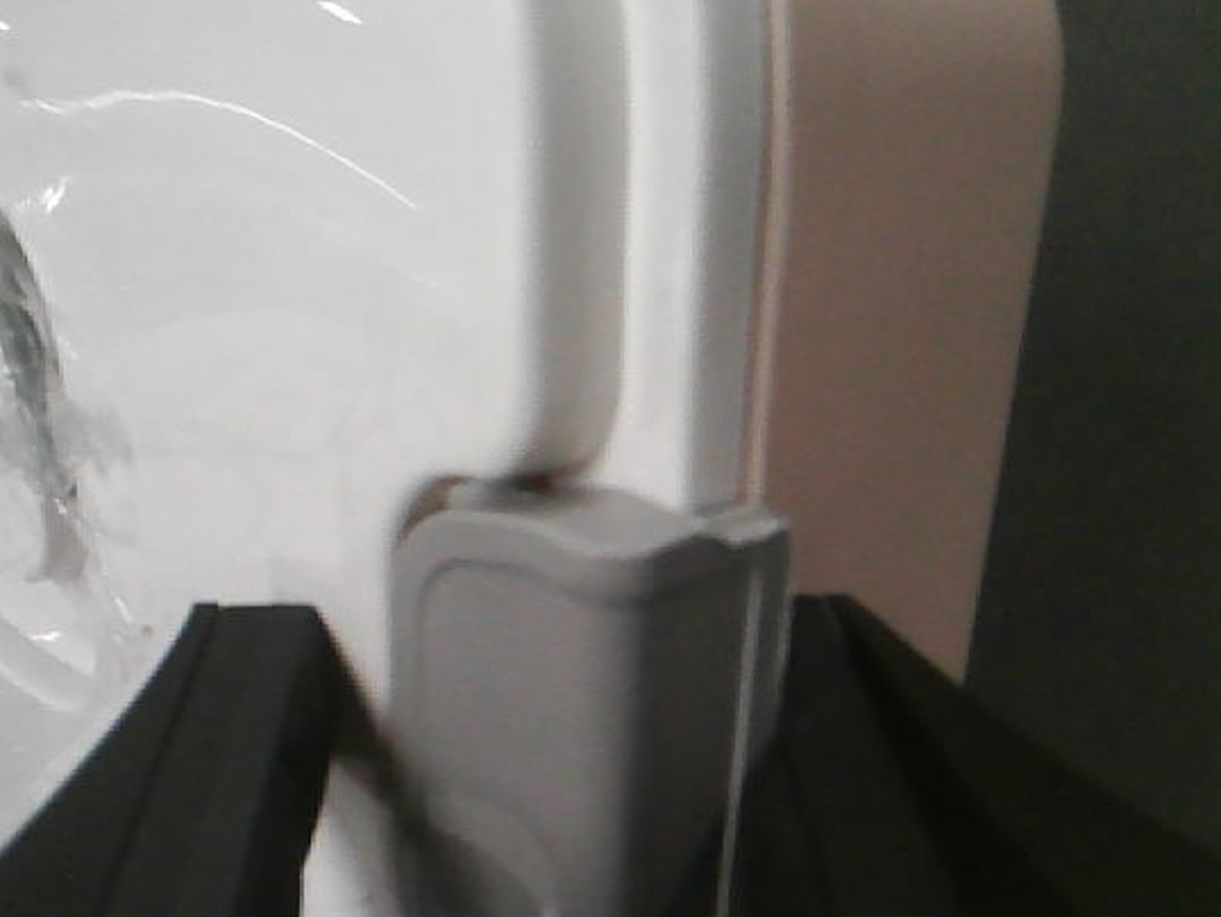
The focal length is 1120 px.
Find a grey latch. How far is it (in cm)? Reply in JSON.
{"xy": [591, 634], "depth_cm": 8.0}
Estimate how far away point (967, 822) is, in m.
0.07
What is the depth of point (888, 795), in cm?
8.4
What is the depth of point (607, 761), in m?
0.08
